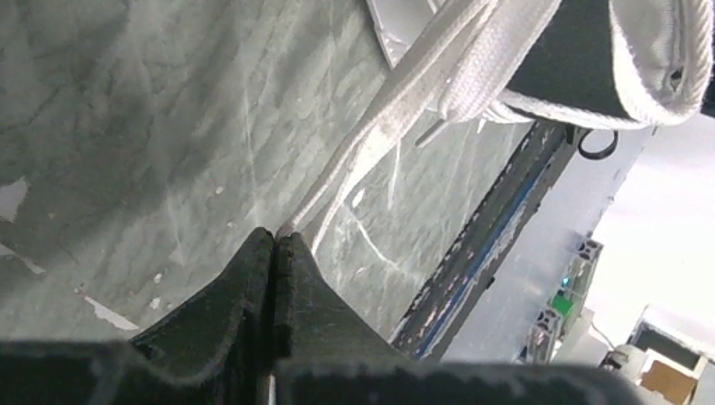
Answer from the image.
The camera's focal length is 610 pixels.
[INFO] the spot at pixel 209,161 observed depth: 15.7 cm.
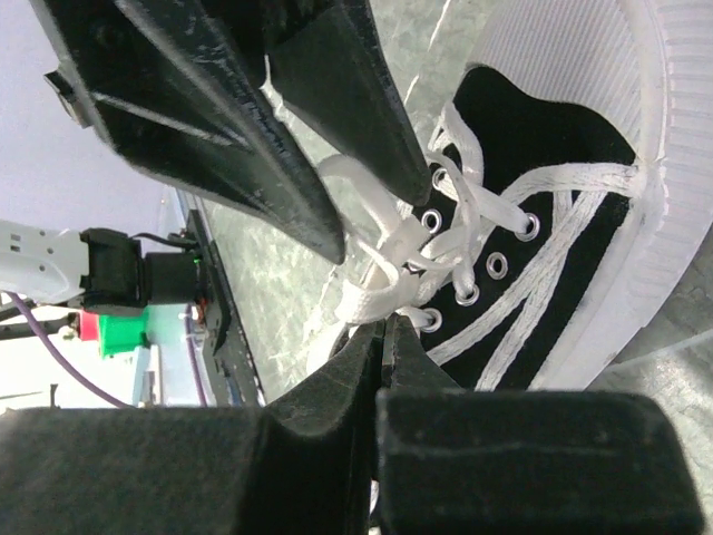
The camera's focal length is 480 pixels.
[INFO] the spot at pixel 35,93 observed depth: 67.3 cm.
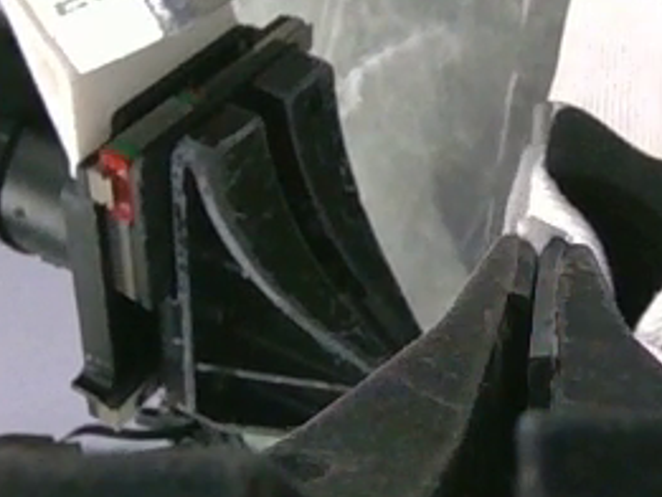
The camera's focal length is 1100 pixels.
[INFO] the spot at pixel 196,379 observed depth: 31.9 cm.
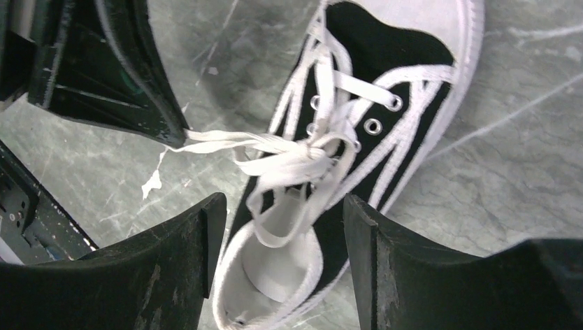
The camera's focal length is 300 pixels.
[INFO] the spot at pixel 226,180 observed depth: 26.0 cm.
